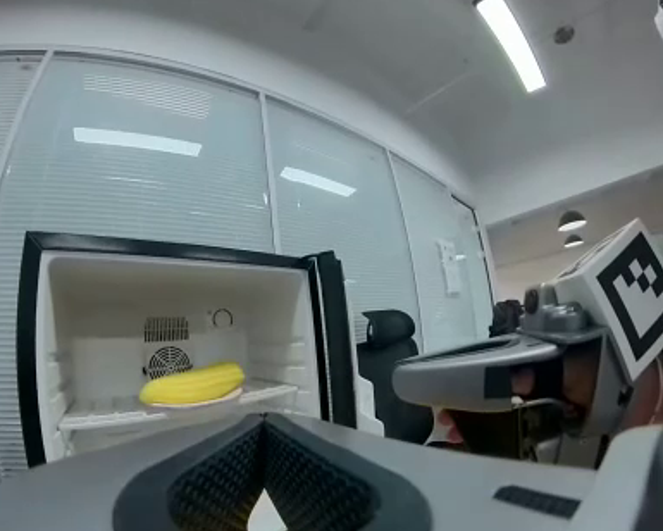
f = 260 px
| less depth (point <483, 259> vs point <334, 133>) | Point <334, 133> |
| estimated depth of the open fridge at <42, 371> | 13.5 centimeters |
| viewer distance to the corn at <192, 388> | 28.0 centimeters |
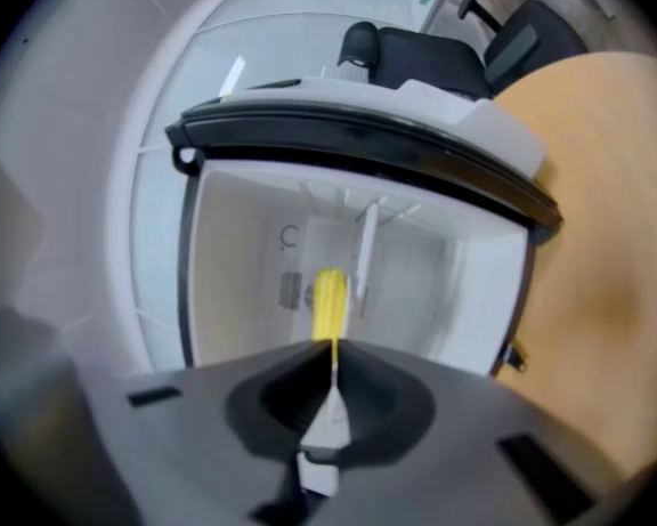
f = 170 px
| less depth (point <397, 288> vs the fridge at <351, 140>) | The fridge at <351, 140> |
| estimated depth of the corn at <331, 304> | 21.0 centimeters |
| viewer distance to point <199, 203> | 15.3 centimeters |
